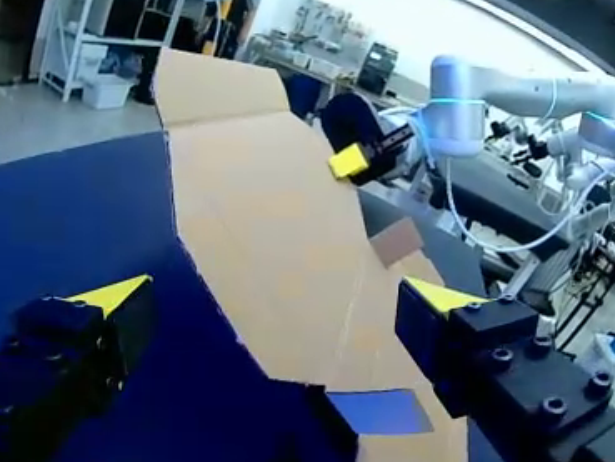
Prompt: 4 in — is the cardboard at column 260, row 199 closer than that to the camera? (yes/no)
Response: no

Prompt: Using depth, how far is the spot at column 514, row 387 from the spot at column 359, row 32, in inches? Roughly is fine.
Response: around 195 in

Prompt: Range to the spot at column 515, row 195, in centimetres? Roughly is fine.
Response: around 160 cm

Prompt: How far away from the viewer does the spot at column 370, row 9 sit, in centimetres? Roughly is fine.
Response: around 403 cm

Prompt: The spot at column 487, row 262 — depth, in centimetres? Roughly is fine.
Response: around 201 cm

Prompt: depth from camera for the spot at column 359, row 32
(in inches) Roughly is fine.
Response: around 164 in

